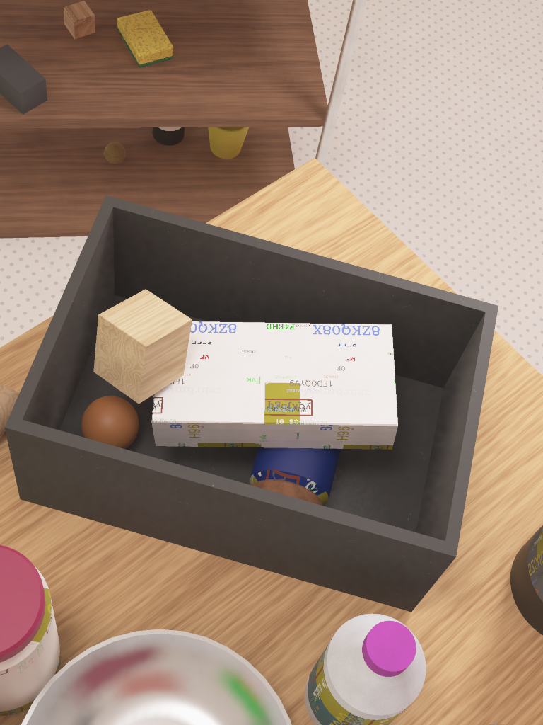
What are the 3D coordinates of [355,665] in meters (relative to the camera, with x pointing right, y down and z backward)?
(0.051, 0.182, -0.633)

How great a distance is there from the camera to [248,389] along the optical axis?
737 millimetres

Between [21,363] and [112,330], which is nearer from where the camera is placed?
[112,330]

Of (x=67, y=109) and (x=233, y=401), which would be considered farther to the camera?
(x=67, y=109)

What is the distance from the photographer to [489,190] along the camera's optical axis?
2.04 metres

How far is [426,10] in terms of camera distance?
227.9cm

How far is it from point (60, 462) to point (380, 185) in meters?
1.42

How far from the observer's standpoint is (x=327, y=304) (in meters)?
0.81

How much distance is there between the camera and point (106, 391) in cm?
82.7

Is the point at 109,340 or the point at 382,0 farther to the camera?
the point at 382,0

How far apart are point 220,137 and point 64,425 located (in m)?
1.21

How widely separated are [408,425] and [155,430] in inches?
8.70

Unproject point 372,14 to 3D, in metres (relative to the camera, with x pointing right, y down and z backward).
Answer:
(0.216, -0.744, -2.252)

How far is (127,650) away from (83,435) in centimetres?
16.4

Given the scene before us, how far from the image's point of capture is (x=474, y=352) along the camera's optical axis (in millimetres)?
765

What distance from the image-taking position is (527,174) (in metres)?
2.08

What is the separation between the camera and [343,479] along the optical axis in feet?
2.67
